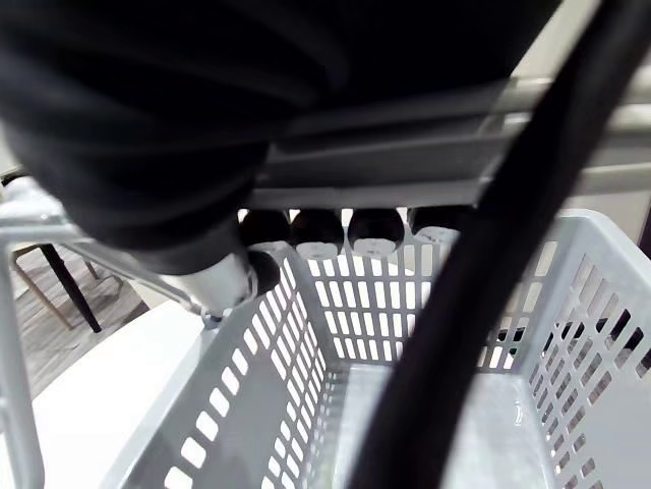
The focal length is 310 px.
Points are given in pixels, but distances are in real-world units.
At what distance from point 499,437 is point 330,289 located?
210mm

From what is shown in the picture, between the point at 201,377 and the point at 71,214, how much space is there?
0.503 ft

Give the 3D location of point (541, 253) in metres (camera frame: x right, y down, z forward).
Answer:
(0.170, -0.002, 0.235)

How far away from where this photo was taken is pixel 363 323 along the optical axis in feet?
1.100

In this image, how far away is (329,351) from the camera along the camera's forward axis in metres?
0.359

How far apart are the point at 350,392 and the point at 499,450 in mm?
146

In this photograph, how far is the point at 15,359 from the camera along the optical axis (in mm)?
120

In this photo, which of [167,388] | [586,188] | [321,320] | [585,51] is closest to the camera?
[585,51]

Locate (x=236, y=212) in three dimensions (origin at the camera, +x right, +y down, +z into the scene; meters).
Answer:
(-0.021, -0.011, 0.078)

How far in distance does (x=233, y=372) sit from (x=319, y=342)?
14.3 cm

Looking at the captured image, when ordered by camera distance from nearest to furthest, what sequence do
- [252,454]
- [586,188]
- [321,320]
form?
1. [586,188]
2. [252,454]
3. [321,320]

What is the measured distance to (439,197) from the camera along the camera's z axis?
0.257ft

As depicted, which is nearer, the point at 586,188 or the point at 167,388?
the point at 586,188

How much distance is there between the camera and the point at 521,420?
0.963 feet

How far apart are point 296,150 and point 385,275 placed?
23.7cm

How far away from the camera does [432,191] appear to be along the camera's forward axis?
7.7 cm

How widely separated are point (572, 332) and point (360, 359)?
8.20 inches

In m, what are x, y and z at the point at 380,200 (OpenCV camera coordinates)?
(0.016, -0.015, 0.080)

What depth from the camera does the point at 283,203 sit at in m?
0.083

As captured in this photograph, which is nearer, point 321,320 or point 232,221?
point 232,221

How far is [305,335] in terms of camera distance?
0.320 metres

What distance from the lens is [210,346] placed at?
0.644 feet
